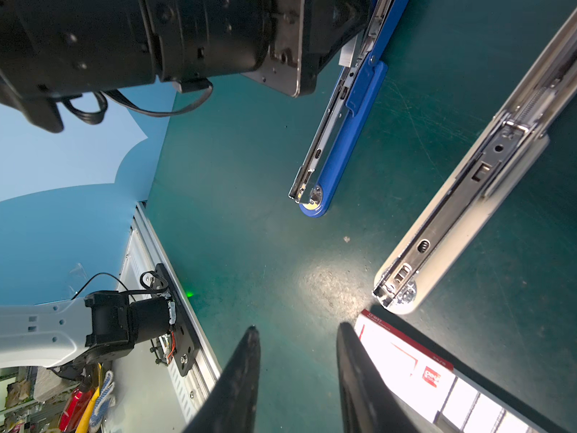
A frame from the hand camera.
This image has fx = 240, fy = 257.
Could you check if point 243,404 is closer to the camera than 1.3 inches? No
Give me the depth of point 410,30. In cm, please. About 19.8 centimeters
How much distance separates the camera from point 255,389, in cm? About 9.0 centimeters
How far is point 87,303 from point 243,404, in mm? About 406 millimeters
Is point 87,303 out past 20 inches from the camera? No
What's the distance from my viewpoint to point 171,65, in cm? About 10.2 centimeters
